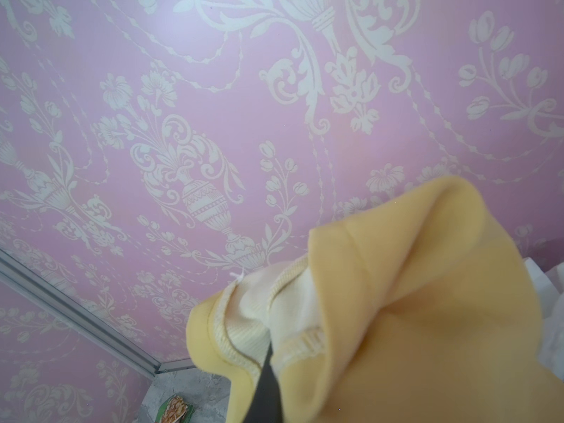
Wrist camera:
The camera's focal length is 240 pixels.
Q1. Using depth, how far is the spot at x=342, y=150 from the spot at x=536, y=154?
A. 23 centimeters
B. 42 centimeters
C. 76 centimeters
D. 13 centimeters
A1. A

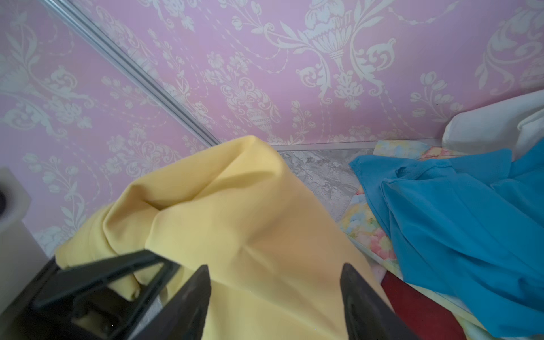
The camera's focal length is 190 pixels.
Q2. Using depth, how far is the spot at x=136, y=182 from the spot at x=158, y=19?
A. 47 centimeters
B. 365 centimeters
C. 184 centimeters
D. 93 centimeters
A2. A

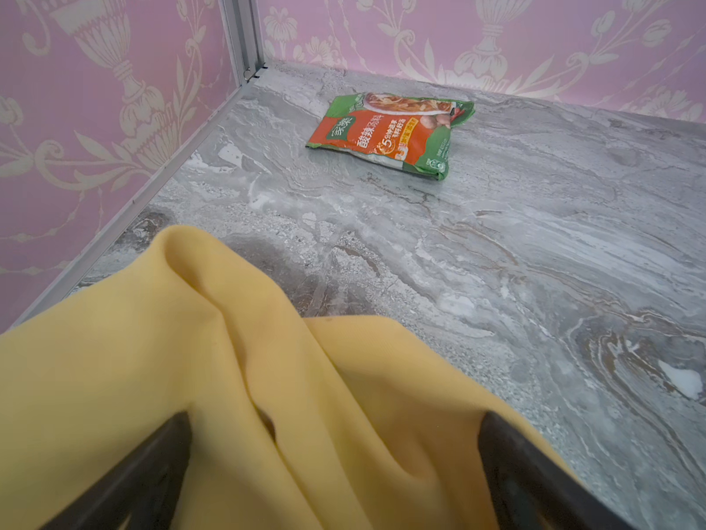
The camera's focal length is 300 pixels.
Q3. Using depth, how far is the spot at x=426, y=103 from the spot at x=407, y=256?
A. 7 centimeters
B. 3 centimeters
C. 34 centimeters
D. 16 centimeters
A3. D

